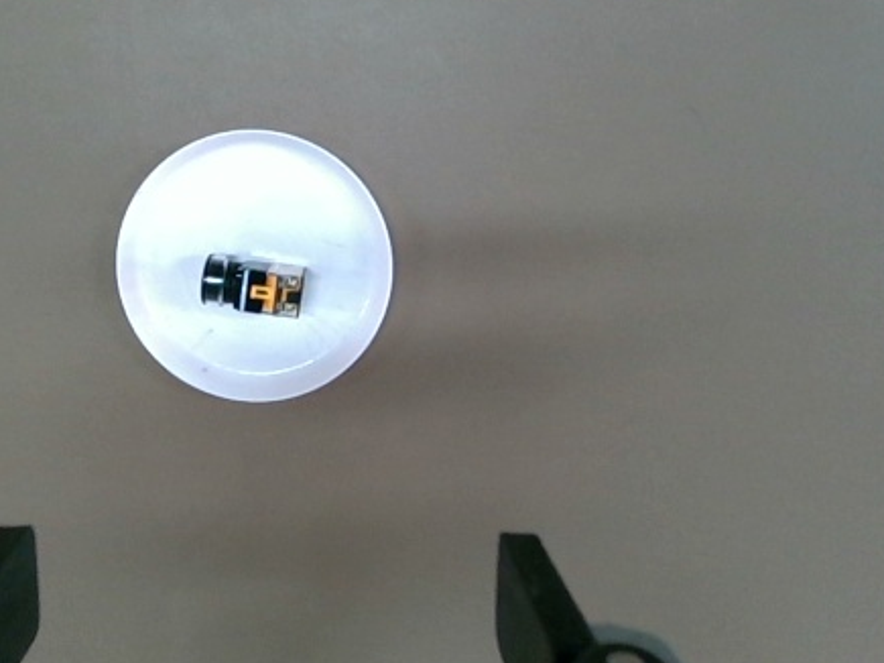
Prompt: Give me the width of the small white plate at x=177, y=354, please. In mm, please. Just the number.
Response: 187

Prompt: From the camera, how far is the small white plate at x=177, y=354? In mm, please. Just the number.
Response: 549

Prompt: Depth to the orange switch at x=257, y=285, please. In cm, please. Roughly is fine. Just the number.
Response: 51

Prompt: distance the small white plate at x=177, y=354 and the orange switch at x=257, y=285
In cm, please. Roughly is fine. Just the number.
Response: 9

